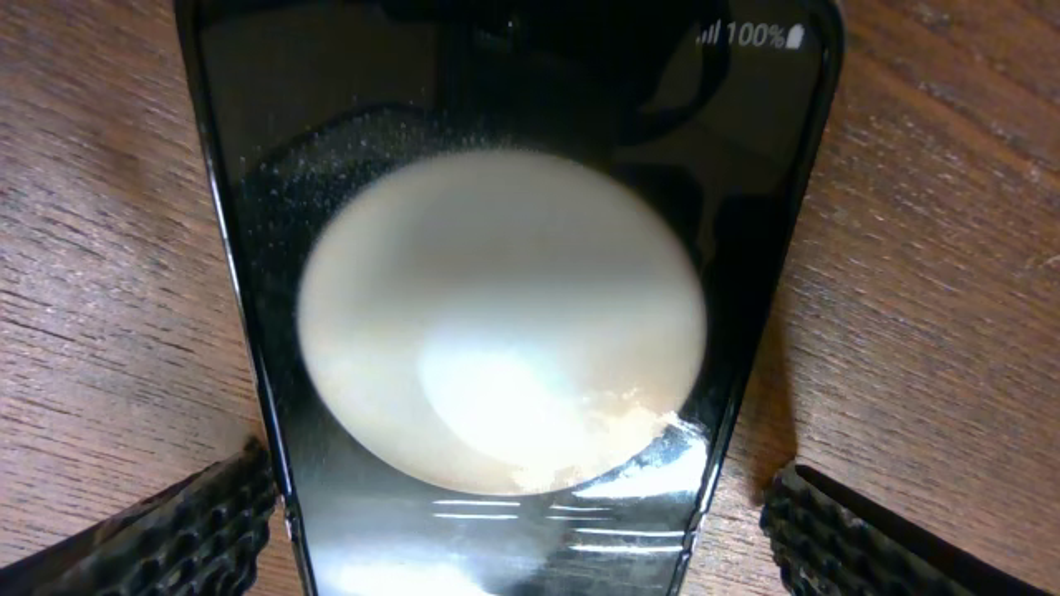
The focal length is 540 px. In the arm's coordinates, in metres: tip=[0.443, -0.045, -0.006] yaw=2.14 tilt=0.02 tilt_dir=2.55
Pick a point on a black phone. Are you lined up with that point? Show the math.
Black phone: pixel (671, 91)
Spot straight below the gripper: (525, 489)
Offset right in the picture ≈ 0.017 m
Offset up in the picture ≈ 0.066 m
Picture right, in the arm's axes = (cos(yaw), sin(yaw)) = (cos(2.14), sin(2.14)) = (-0.539, 0.842)
Picture up, in the arm's axes = (-sin(yaw), cos(yaw)) = (-0.842, -0.539)
Move = offset right × picture right + offset up × picture up = 0.017 × (-0.539, 0.842) + 0.066 × (-0.842, -0.539) = (-0.065, -0.021) m
New position = tip + move = (0.443, -0.045) + (-0.065, -0.021) = (0.378, -0.066) m
Distance to move = √((-0.065)² + (-0.021)²) = 0.068 m
Lined up (within 0.02 m)? 0.068 ≥ 0.02, so no
